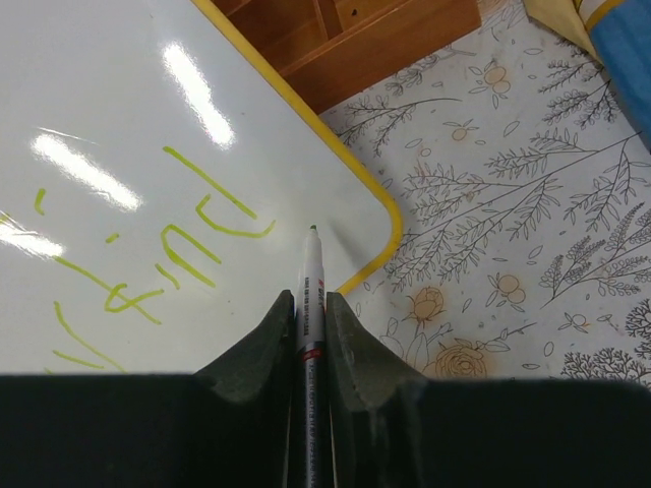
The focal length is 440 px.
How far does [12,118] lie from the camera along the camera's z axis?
0.193 metres

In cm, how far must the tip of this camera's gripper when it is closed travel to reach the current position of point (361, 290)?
12.7

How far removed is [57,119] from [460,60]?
0.764 ft

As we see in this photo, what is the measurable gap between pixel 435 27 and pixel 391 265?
15.1cm

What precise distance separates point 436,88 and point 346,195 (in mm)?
116

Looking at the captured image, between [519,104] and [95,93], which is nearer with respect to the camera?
[95,93]

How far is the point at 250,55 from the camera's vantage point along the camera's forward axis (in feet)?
0.622

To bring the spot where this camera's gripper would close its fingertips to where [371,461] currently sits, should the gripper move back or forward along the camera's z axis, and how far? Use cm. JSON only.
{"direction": "back", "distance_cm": 9.5}

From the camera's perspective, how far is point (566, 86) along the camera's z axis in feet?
0.807

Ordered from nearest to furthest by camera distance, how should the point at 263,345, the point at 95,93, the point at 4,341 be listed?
1. the point at 263,345
2. the point at 95,93
3. the point at 4,341

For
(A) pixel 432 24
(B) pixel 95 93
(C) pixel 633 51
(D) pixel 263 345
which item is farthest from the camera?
(A) pixel 432 24

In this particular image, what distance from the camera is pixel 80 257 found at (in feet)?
0.734

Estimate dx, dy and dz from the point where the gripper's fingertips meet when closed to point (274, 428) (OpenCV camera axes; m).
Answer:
(-0.004, 0.011, -0.076)

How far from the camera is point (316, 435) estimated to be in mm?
93

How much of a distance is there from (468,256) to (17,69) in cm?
23.6

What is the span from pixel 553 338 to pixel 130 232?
217mm

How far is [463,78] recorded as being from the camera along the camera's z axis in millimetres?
278

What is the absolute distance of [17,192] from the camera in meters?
0.207

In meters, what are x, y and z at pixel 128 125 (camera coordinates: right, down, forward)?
(-0.090, -0.054, 0.199)

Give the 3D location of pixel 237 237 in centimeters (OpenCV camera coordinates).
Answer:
(-4.6, -0.3, 22.7)

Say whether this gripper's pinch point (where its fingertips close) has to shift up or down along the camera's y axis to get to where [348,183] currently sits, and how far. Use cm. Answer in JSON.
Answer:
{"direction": "up", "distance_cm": 5.0}

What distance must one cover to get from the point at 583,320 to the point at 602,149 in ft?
0.293

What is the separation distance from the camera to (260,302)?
245 mm

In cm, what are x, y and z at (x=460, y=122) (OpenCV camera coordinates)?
(8.2, -7.4, 27.1)

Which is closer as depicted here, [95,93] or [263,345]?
[263,345]

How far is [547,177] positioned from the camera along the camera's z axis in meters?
0.239

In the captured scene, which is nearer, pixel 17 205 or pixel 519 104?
pixel 17 205
